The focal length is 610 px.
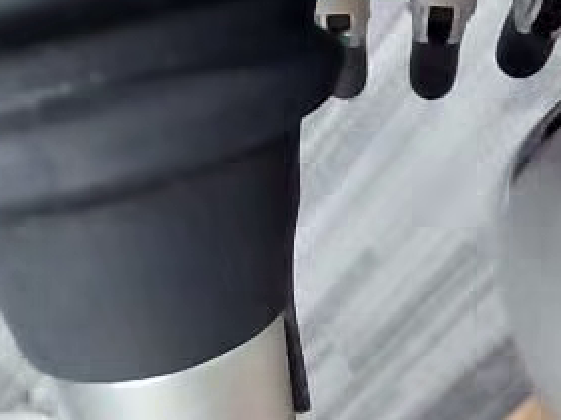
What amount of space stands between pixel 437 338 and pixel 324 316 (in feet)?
0.43

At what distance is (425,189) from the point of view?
1.991 ft

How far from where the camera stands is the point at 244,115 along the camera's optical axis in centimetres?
5.1

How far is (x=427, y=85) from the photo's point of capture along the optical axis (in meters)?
0.19

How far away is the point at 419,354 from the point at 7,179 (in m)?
0.61

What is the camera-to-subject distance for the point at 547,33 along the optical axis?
0.16 metres

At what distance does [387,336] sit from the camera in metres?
0.64

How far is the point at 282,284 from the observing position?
65 mm

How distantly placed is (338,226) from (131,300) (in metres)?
0.61

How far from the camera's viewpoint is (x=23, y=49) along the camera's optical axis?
4.5 cm

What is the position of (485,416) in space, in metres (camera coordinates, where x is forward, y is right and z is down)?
(0.582, 0.204, 0.205)

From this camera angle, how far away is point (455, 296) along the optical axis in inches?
23.37

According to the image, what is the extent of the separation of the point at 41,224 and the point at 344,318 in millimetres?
628

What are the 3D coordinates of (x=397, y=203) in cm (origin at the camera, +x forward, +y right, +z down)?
(62.4, 12.3, -0.7)

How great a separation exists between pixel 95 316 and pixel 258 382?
0.060 ft

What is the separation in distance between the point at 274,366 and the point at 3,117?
3.6cm

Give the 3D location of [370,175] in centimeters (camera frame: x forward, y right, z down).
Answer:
(63.9, 9.8, -3.7)

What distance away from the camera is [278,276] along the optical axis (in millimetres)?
63
